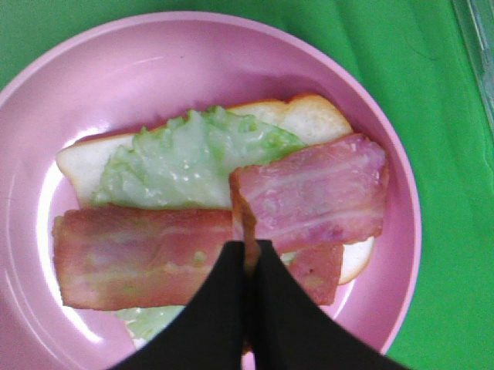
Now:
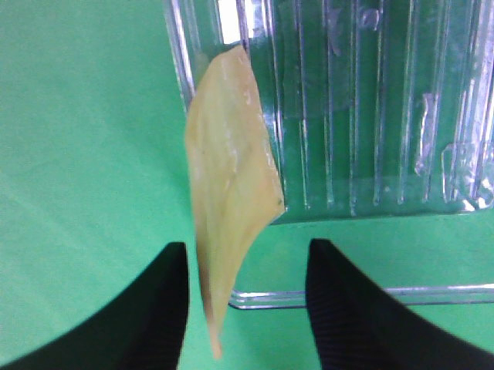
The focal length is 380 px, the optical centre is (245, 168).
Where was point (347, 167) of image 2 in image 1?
out of view
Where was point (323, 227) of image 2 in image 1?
out of view
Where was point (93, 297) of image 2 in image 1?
out of view
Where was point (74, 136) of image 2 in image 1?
out of view
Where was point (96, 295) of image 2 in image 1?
out of view
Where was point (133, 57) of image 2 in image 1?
out of view
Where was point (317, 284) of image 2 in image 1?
on the gripper
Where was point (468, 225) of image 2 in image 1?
out of view
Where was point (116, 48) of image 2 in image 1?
out of view
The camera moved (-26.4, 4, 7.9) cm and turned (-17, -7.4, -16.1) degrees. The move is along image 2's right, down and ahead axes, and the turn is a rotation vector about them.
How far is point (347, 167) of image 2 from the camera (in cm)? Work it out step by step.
Same point in image 1: out of view, so can't triangulate
Depth ≈ 17.9 cm
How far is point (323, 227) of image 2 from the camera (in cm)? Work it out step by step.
Same point in image 1: out of view, so can't triangulate
Depth ≈ 19.6 cm
